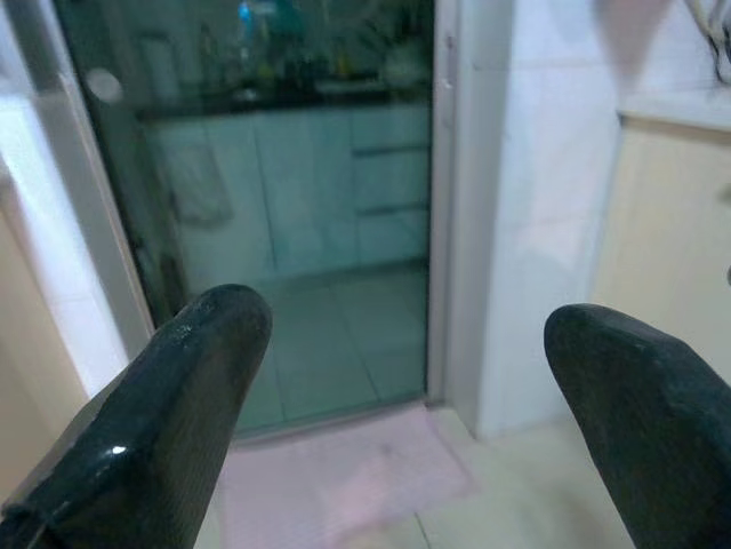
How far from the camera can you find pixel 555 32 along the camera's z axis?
0.794 meters

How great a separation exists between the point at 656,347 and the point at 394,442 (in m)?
1.130

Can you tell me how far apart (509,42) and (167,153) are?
670 millimetres

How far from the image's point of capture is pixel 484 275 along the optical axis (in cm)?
99.1

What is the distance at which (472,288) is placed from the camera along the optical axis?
3.426 feet

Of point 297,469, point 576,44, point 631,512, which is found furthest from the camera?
point 297,469

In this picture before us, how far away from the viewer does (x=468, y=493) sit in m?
1.001

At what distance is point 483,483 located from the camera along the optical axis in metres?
1.024

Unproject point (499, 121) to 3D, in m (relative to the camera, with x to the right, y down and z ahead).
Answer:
(0.239, -0.279, 0.850)

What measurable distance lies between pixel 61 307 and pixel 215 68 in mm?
508

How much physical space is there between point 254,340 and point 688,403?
0.072 m

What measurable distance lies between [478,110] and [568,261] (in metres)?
0.379

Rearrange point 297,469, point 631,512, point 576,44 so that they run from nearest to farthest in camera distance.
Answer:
point 631,512
point 576,44
point 297,469

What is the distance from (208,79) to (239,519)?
88.3cm

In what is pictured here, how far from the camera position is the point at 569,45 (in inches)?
31.76

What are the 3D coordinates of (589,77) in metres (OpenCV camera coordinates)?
(0.400, -0.358, 0.839)

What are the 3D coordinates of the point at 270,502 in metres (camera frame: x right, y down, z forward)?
(-0.212, 0.488, 0.991)

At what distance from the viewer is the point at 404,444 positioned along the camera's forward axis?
1126 mm

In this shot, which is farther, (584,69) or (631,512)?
(584,69)

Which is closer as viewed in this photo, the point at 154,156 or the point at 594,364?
the point at 594,364

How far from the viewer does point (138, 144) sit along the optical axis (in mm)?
897

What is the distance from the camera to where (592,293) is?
3.475ft

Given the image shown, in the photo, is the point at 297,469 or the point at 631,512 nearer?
the point at 631,512
